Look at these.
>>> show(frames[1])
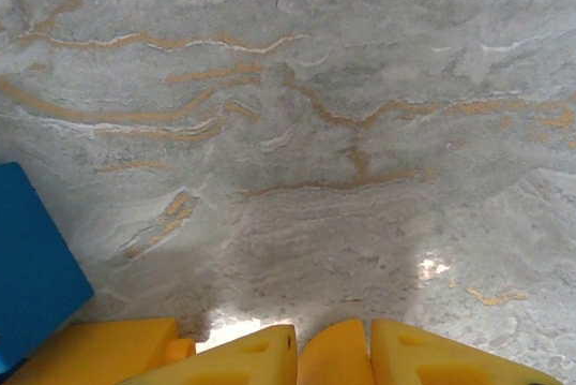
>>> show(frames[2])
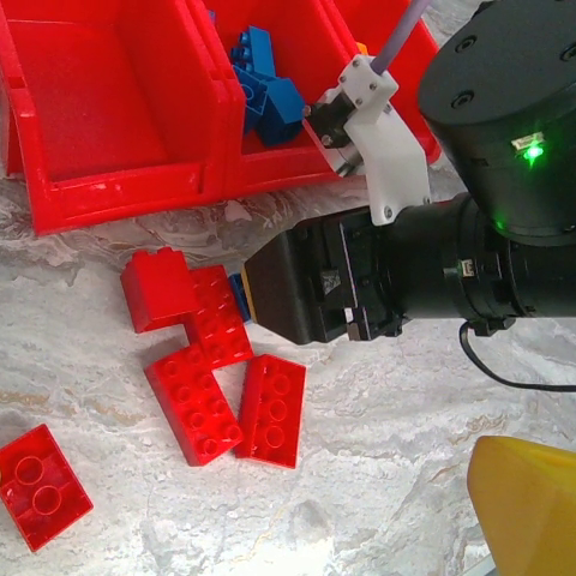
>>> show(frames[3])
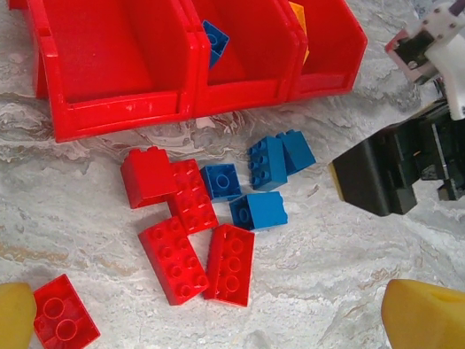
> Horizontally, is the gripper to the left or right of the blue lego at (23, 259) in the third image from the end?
right
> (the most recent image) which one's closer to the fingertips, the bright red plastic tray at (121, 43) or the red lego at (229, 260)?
the red lego
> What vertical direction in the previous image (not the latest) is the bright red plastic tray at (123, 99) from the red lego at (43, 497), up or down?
up
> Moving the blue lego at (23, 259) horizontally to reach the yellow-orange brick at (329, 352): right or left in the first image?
right
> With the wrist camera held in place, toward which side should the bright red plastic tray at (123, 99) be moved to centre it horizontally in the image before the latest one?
right
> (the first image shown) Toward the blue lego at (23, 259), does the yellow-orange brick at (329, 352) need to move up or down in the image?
up
